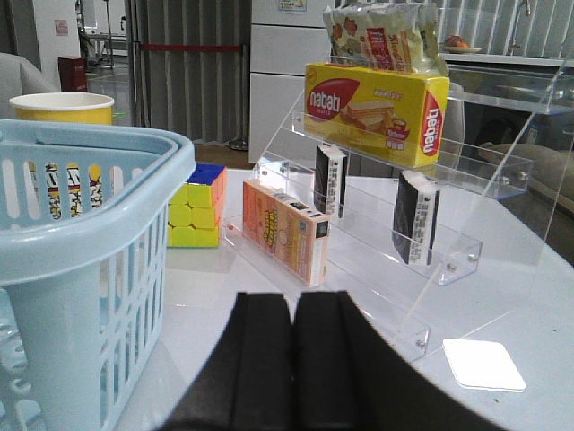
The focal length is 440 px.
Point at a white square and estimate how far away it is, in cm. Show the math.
Pixel: (482, 365)
Endpoints: (448, 362), (517, 368)
Span in the image = sqrt((517 - 448)**2 + (368 - 362)**2) = 69 px
Actual span ~ 6.1 cm
Depth = focal length * actual span / span in the image = 440 * 6.1 / 69 = 38.9 cm
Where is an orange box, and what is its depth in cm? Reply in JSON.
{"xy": [282, 228], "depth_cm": 52.1}
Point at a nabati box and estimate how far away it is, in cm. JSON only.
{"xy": [378, 108], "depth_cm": 48.4}
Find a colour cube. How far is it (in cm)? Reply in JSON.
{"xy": [197, 207], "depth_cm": 56.0}
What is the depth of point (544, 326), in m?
0.463
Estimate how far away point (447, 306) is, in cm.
48.9
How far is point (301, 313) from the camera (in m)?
0.104
